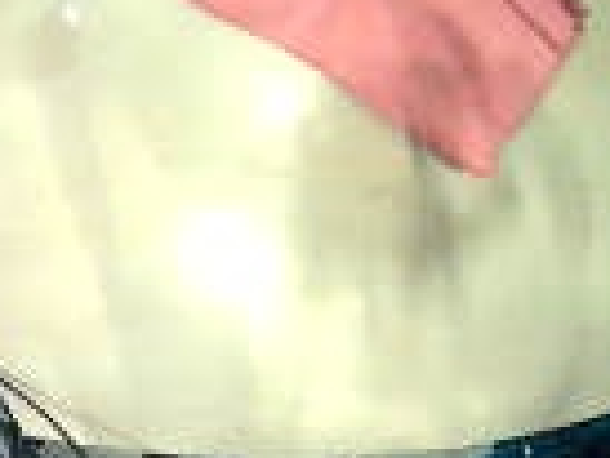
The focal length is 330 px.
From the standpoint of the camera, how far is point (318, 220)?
19.6cm

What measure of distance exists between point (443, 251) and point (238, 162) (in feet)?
0.42

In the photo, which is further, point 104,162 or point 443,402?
point 443,402

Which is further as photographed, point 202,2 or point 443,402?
point 443,402

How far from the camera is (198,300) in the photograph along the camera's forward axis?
0.21 metres

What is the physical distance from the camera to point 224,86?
0.603ft

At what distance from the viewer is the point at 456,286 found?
0.20 m

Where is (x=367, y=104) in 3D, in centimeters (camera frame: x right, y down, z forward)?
(3.5, -6.7, 18.5)

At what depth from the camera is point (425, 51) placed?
177mm

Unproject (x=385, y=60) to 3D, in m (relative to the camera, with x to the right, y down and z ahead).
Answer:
(0.047, -0.090, 0.180)

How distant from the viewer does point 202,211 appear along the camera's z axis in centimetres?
19.6

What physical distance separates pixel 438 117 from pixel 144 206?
0.581ft

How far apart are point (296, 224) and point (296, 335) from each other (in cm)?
7.1

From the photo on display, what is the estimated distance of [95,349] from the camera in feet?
0.71

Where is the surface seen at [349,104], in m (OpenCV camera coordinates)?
(0.026, -0.067, 0.185)

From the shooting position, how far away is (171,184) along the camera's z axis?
19.4cm

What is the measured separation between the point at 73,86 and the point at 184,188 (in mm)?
107

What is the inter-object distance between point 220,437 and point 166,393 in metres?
0.06

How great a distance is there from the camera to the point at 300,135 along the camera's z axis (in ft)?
0.62

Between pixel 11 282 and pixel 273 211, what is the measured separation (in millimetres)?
235
